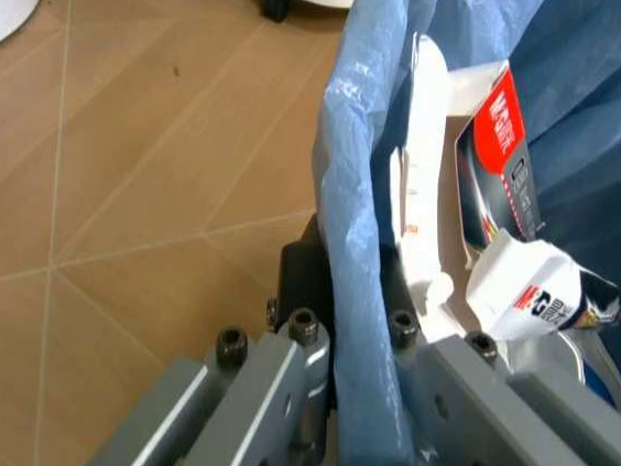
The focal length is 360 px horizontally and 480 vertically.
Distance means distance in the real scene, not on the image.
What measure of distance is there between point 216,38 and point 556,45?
2.169 feet

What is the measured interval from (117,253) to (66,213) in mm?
94

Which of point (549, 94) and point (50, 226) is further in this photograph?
point (50, 226)

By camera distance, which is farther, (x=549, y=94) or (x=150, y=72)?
(x=150, y=72)

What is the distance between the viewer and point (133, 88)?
62.3cm

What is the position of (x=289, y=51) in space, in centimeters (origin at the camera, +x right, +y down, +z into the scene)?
(-4.4, -27.7, 72.7)

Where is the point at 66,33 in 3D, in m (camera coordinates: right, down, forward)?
(-0.458, -0.280, 0.656)

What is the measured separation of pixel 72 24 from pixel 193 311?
519 millimetres

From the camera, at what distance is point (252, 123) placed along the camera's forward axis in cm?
63.0

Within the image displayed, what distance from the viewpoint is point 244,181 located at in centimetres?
57.7

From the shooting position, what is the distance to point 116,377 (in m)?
0.427

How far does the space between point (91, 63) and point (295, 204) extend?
0.426 meters

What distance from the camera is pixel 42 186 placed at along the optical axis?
51.8 centimetres

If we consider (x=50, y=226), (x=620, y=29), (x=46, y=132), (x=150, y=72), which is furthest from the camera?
(x=150, y=72)

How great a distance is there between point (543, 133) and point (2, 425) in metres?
0.547

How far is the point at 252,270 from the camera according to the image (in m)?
0.513

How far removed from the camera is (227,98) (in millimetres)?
647

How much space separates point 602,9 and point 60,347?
545 mm

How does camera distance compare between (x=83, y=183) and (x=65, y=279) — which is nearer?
(x=65, y=279)

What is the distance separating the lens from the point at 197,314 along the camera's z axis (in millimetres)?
475

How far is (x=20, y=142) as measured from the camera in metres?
0.544

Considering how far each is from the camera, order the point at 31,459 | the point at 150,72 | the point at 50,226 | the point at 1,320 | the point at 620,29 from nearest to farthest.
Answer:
the point at 620,29, the point at 31,459, the point at 1,320, the point at 50,226, the point at 150,72

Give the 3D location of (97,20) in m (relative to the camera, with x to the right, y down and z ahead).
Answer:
(-0.416, -0.311, 0.684)
